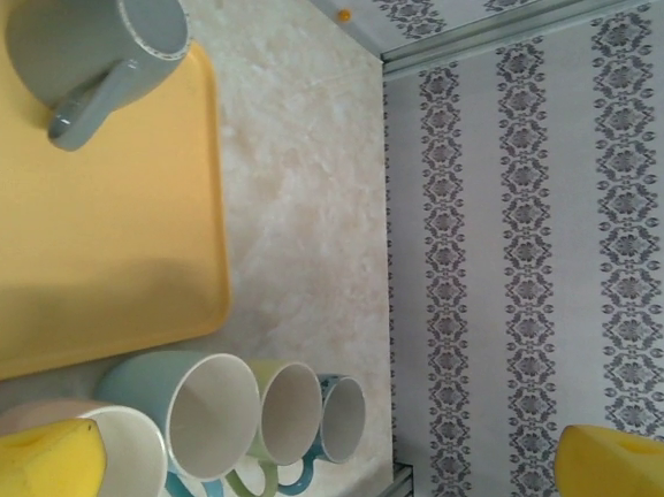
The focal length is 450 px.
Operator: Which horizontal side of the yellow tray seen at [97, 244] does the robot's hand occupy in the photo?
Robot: right
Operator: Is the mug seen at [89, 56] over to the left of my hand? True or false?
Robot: true
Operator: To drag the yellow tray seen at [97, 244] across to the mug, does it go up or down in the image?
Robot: up
